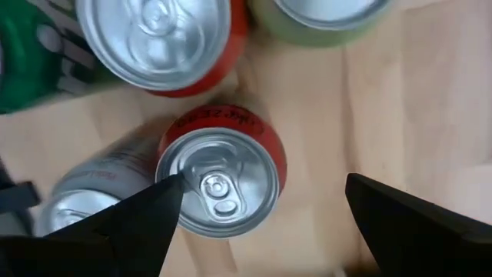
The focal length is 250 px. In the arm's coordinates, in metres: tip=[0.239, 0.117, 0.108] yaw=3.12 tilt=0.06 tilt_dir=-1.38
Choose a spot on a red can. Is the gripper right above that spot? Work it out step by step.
Red can: at (221, 178)
Spot straight below the gripper: (268, 179)
Gap right in the picture ~ -0.021 m
Gap up in the picture ~ 0.002 m
Picture right, in the arm's axes = (cos(yaw), sin(yaw)) = (cos(3.12), sin(3.12)) = (-1.000, 0.022)
Picture up, in the arm's axes = (-sin(yaw), cos(yaw)) = (-0.022, -1.000)
Move = gap right * picture right + gap up * picture up = -0.021 * (-1.000, 0.022) + 0.002 * (-0.022, -1.000) = (0.021, -0.002) m
Target = tip + move = (0.239, 0.117) + (0.021, -0.002) = (0.260, 0.115) m
Distance to move = sqrt(0.021**2 + (-0.002)**2) = 0.021 m
Lined up (within 0.02 m)? 0.021 >= 0.02, so no
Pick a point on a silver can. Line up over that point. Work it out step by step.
Silver can: at (84, 201)
Spot straight below the gripper: (268, 179)
Gap right in the picture ~ -0.086 m
Gap up in the picture ~ -0.012 m
Picture right, in the arm's axes = (cos(yaw), sin(yaw)) = (cos(3.12), sin(3.12)) = (-1.000, 0.022)
Picture up, in the arm's axes = (-sin(yaw), cos(yaw)) = (-0.022, -1.000)
Move = gap right * picture right + gap up * picture up = -0.086 * (-1.000, 0.022) + (-0.012) * (-0.022, -1.000) = (0.086, 0.010) m
Target = tip + move = (0.239, 0.117) + (0.086, 0.010) = (0.325, 0.127) m
Distance to move = sqrt(0.086**2 + 0.010**2) = 0.087 m
Lined up before moving (within 0.02 m)? 0.087 >= 0.02, so no
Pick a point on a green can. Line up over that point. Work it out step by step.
Green can: at (31, 58)
Spot straight below the gripper: (268, 179)
Gap right in the picture ~ -0.105 m
Gap up in the picture ~ 0.052 m
Picture right, in the arm's axes = (cos(yaw), sin(yaw)) = (cos(3.12), sin(3.12)) = (-1.000, 0.022)
Picture up, in the arm's axes = (-sin(yaw), cos(yaw)) = (-0.022, -1.000)
Move = gap right * picture right + gap up * picture up = -0.105 * (-1.000, 0.022) + 0.052 * (-0.022, -1.000) = (0.104, -0.054) m
Target = tip + move = (0.239, 0.117) + (0.104, -0.054) = (0.343, 0.063) m
Distance to move = sqrt(0.104**2 + (-0.054)**2) = 0.117 m
Lined up before moving (within 0.02 m)? 0.117 >= 0.02, so no
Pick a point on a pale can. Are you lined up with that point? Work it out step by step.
Pale can: at (327, 15)
Spot straight below the gripper: (268, 179)
Gap right in the picture ~ 0.020 m
Gap up in the picture ~ 0.067 m
Picture right, in the arm's axes = (cos(yaw), sin(yaw)) = (cos(3.12), sin(3.12)) = (-1.000, 0.022)
Picture up, in the arm's axes = (-sin(yaw), cos(yaw)) = (-0.022, -1.000)
Move = gap right * picture right + gap up * picture up = 0.020 * (-1.000, 0.022) + 0.067 * (-0.022, -1.000) = (-0.021, -0.067) m
Target = tip + move = (0.239, 0.117) + (-0.021, -0.067) = (0.218, 0.050) m
Distance to move = sqrt((-0.021)**2 + (-0.067)**2) = 0.070 m
Lined up (within 0.02 m)? 0.070 >= 0.02, so no
